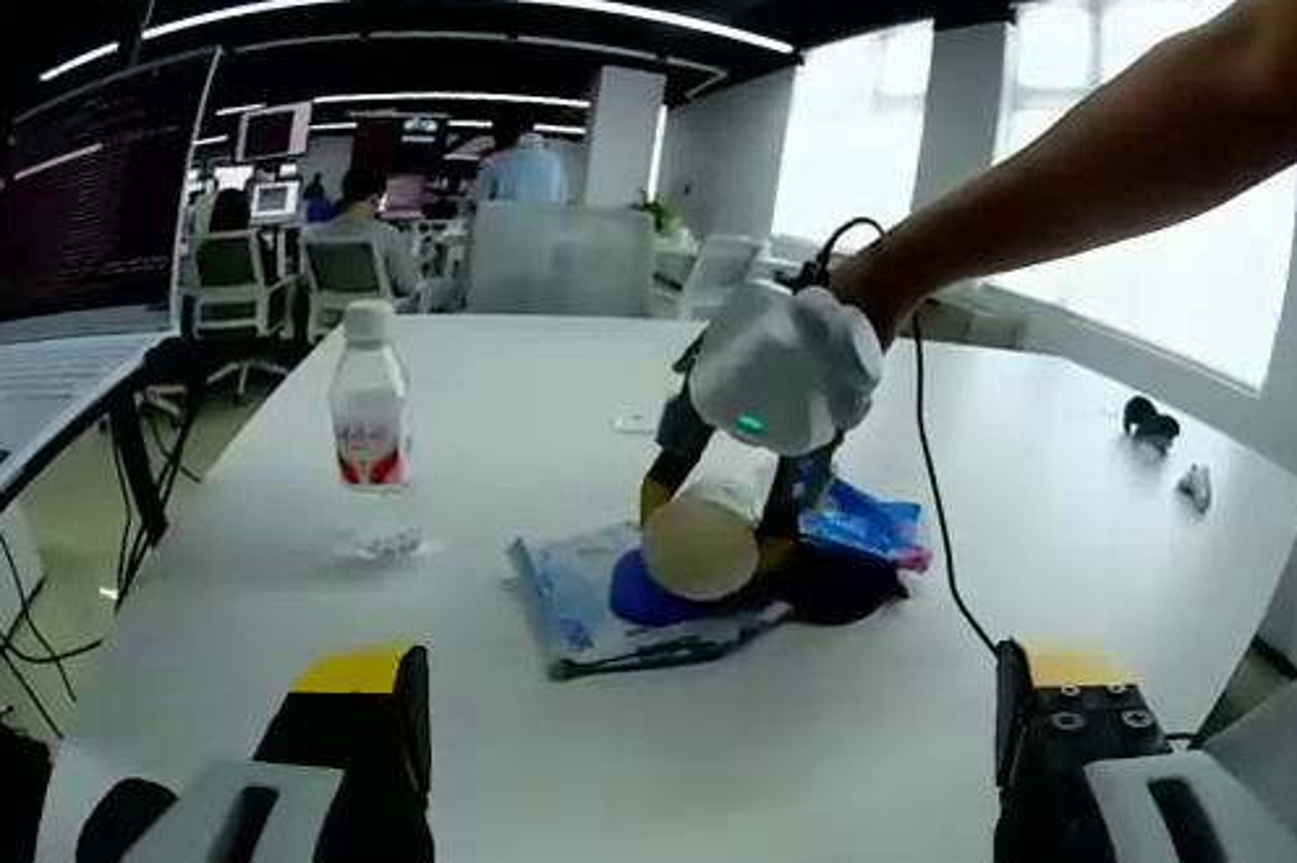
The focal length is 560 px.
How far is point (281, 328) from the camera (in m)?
2.298
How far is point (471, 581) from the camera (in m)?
0.343
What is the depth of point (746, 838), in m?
0.199
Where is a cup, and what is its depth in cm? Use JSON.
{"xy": [702, 540], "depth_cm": 33.2}
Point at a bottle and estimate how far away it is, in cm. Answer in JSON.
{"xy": [370, 432], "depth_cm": 30.1}
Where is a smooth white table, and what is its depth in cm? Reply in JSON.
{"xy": [592, 767], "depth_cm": 22.8}
